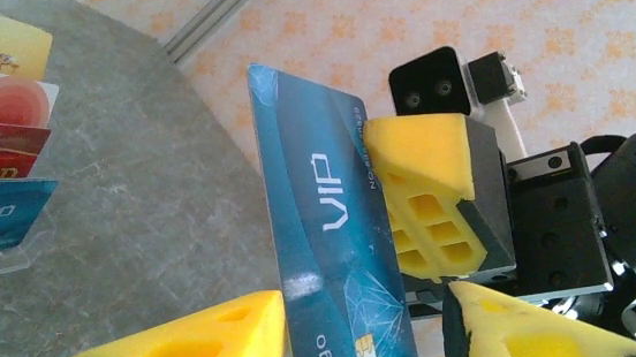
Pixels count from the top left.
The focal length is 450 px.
After img = np.flipud(img), which side of the gold card near [24, 44] is the blue credit card near [354, 352] on, right or left? right
From the camera's viewpoint, on which side of the gold card near [24, 44] is the blue credit card near [354, 352] not located: left or right? left
If the true camera distance of the blue credit card near [354, 352] were mistakenly recorded as the distance of the gold card near [24, 44], would the recorded value for the gold card near [24, 44] be too high or too low? too low
